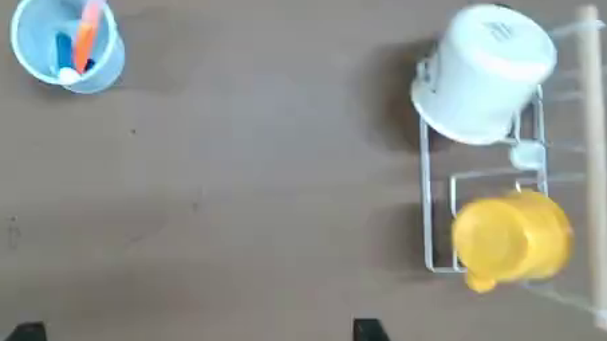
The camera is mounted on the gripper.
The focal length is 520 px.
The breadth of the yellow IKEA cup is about sixty-four millimetres.
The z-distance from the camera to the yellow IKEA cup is four hundred millimetres.
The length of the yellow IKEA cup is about one hundred millimetres.
